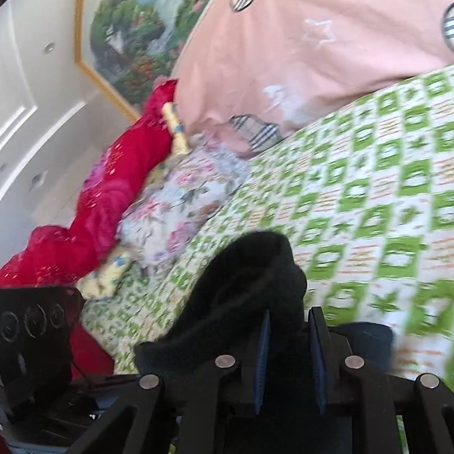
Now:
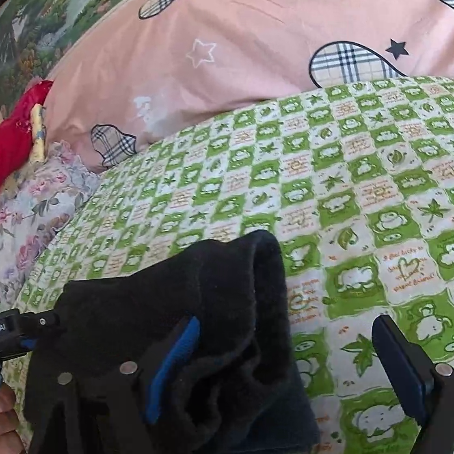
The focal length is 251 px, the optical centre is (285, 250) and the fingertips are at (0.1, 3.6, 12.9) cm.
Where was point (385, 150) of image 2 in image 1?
out of view
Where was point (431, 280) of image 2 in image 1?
out of view
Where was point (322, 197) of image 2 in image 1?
out of view
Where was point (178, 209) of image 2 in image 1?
[322, 214]
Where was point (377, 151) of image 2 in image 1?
out of view
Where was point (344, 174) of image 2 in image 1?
out of view
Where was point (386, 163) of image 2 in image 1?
out of view
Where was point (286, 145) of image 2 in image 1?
[438, 140]
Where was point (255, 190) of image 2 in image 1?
[404, 200]
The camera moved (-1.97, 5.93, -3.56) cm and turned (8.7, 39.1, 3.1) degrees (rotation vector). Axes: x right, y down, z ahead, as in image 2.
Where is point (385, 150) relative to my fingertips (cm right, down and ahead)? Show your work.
Same point in image 1: out of view, so can't triangulate
Depth by eye: about 25.9 cm
Right of the camera: about 11.7 cm
Down from the camera: about -11.8 cm
From the fingertips = (right, down, depth) - fingertips = (11.7, -11.8, 25.9) - (0.1, 3.6, 12.9) = (11.6, -15.4, 13.0) cm
Is that point where the fingertips would close? no
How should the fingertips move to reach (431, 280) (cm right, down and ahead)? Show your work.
Same point in image 1: out of view, so can't triangulate
Depth by eye: about 14.3 cm
Right of the camera: about 9.6 cm
Down from the camera: about 2.0 cm
From the fingertips = (right, down, depth) - fingertips = (9.6, 2.0, 14.3) - (0.1, 3.6, 12.9) = (9.5, -1.6, 1.4) cm
Is that point where the fingertips would close? no
